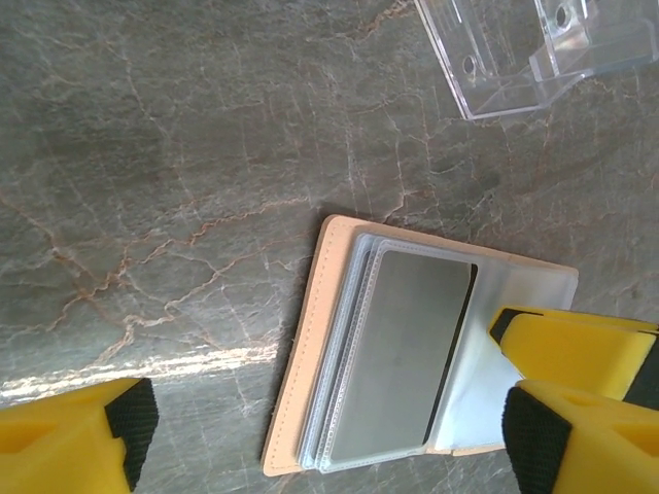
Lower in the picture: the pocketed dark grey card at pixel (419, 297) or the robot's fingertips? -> the robot's fingertips
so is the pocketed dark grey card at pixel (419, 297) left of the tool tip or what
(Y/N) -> N
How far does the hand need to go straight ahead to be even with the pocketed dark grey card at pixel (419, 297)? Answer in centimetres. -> 7.0 centimetres
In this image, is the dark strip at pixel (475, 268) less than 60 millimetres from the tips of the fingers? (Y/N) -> N
